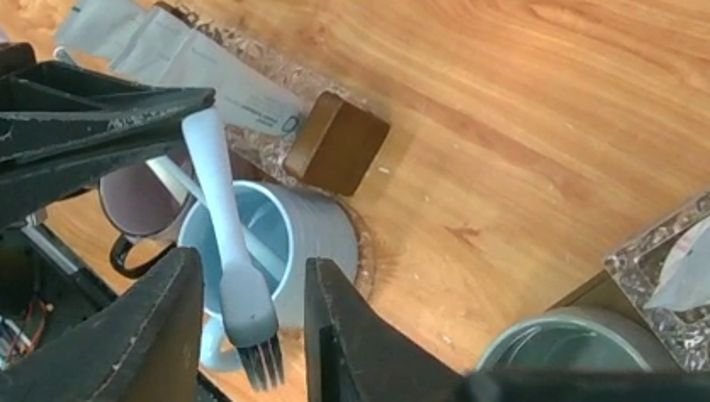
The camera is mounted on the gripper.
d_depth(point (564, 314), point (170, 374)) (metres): 0.257
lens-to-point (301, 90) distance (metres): 0.482
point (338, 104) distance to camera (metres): 0.463
